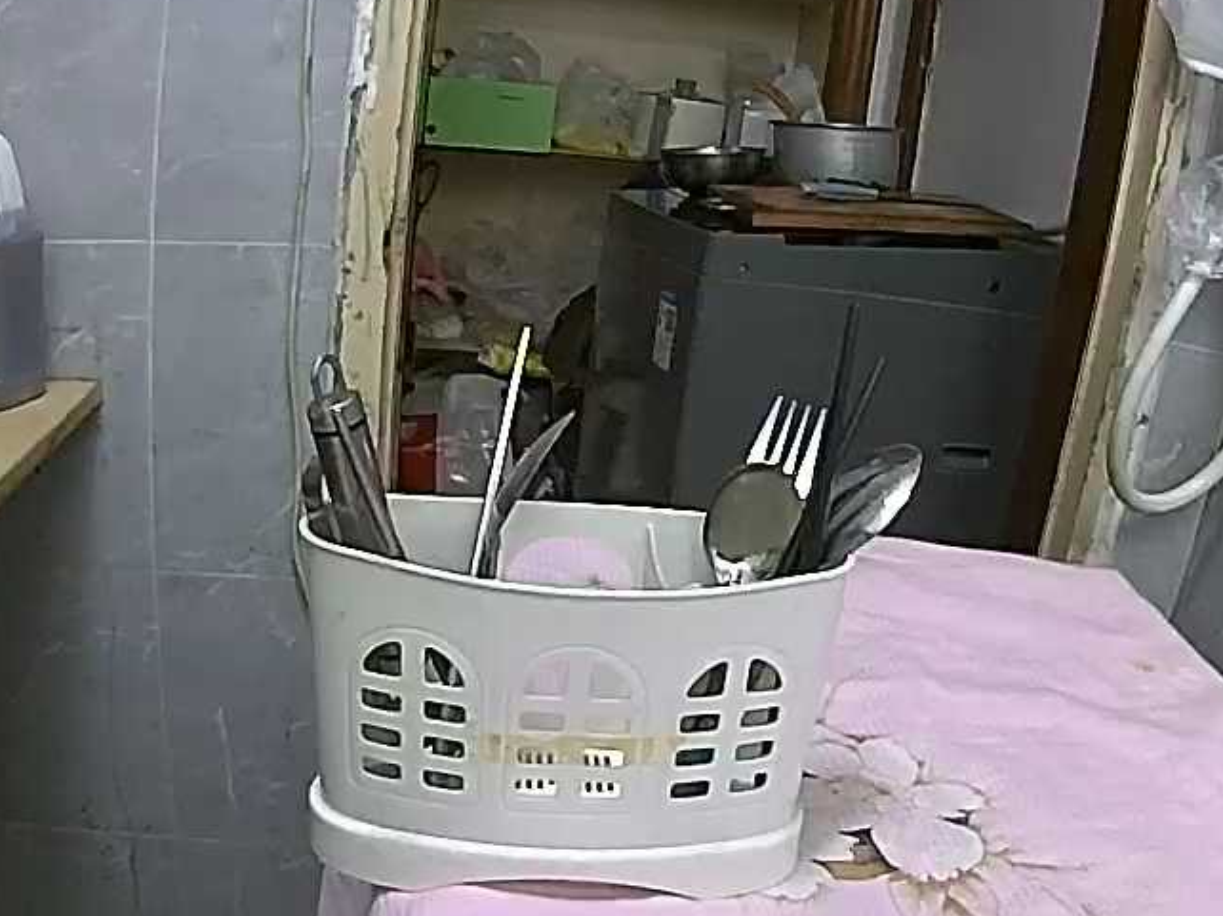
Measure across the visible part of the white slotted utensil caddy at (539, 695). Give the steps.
True span ≈ 17.5 cm
Endpoints: (316, 688), (820, 704)
Span in the image = sqrt((820 - 316)^2 + (704 - 688)^2) = 504 px
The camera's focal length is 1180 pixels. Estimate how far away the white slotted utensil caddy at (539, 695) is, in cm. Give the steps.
Depth = focal length * true span / span in the image = 1180 * 17.5 / 504 = 41.0 cm
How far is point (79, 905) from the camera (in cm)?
111.3
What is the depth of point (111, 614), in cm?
99.0
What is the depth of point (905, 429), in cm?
143.7
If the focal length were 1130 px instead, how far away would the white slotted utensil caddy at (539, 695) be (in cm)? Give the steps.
Depth = focal length * true span / span in the image = 1130 * 17.5 / 504 = 39.2 cm
